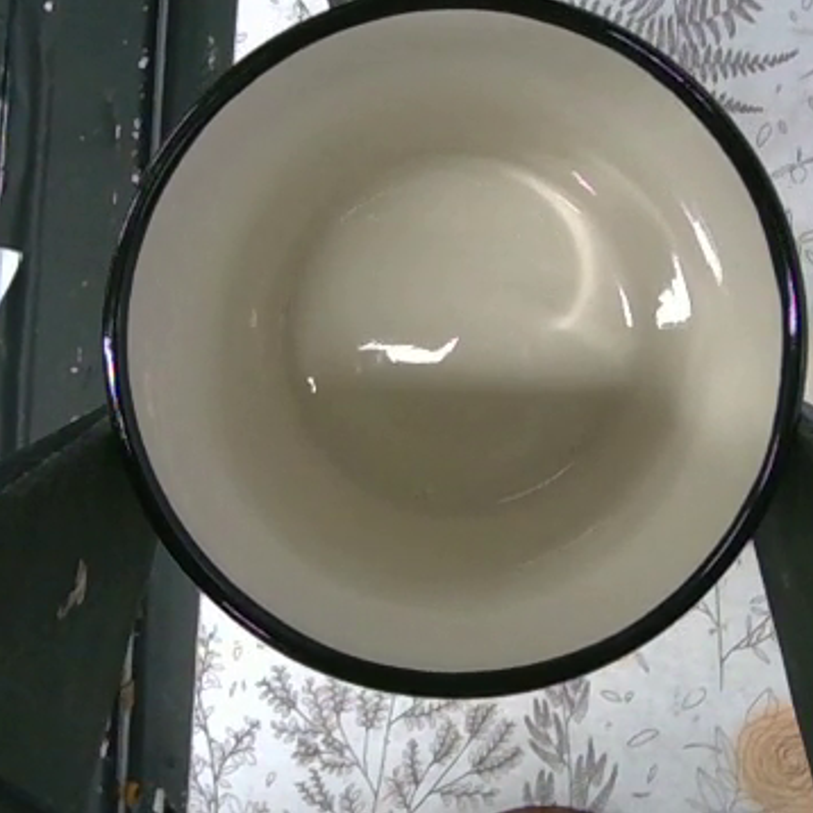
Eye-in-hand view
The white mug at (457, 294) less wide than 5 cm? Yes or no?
No.

